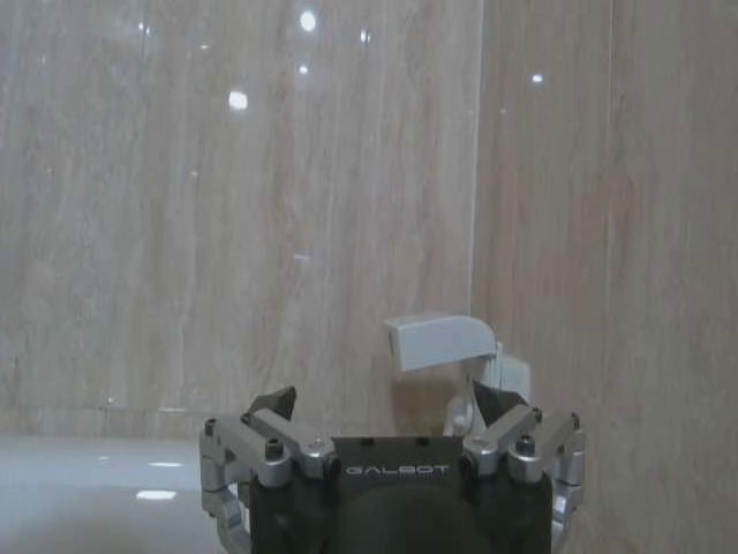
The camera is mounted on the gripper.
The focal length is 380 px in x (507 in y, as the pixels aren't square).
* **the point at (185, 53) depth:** 47.0 cm.
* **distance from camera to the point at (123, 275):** 42.8 cm.
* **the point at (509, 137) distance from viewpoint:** 49.5 cm.
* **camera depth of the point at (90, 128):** 44.1 cm.
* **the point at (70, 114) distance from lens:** 43.9 cm.
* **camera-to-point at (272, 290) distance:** 45.3 cm.
